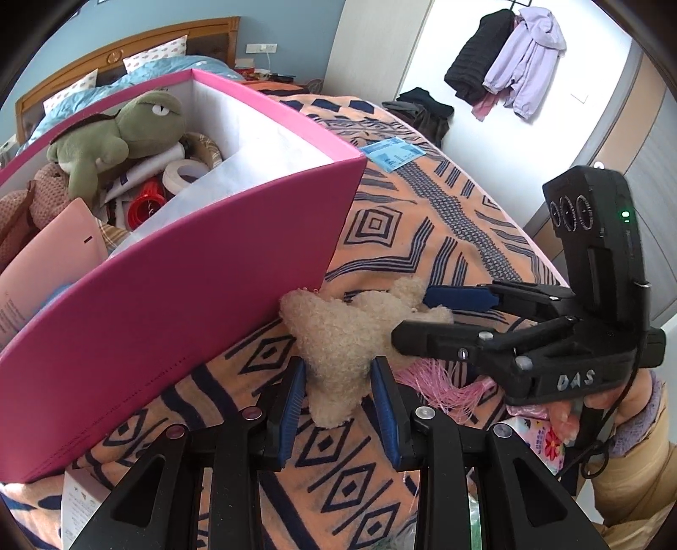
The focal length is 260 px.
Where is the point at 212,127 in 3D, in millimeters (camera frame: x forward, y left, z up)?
(171, 110, 148)

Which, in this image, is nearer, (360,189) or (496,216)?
(360,189)

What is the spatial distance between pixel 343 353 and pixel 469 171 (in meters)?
1.621

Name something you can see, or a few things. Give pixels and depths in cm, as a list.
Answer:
- plush bear [339,333]: 12.0 cm

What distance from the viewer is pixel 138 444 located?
0.330 feet

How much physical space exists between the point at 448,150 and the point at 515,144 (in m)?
0.461

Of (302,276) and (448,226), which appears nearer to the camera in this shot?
(302,276)

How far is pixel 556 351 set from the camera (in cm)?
9.3

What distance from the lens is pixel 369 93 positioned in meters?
1.557

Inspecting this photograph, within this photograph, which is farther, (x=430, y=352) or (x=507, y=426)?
(x=430, y=352)

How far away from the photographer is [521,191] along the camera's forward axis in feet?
3.516

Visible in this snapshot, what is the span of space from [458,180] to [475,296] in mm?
270

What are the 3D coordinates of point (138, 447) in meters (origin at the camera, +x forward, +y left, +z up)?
(0.100, 0.118, -0.087)

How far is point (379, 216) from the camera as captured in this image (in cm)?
24.3

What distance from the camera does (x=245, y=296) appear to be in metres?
0.113

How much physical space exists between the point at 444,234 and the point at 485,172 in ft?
4.454

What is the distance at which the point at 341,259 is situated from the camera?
204 millimetres

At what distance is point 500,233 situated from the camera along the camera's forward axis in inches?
12.20
